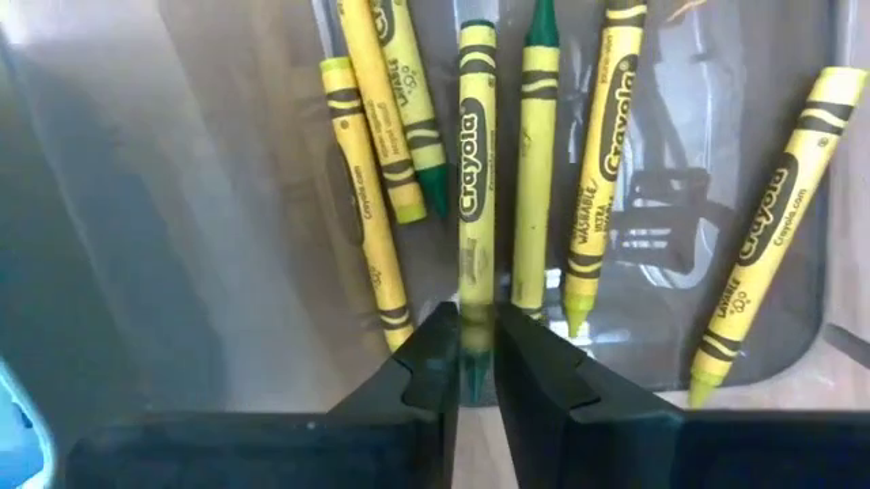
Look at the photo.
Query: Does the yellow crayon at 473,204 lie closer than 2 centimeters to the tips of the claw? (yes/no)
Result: no
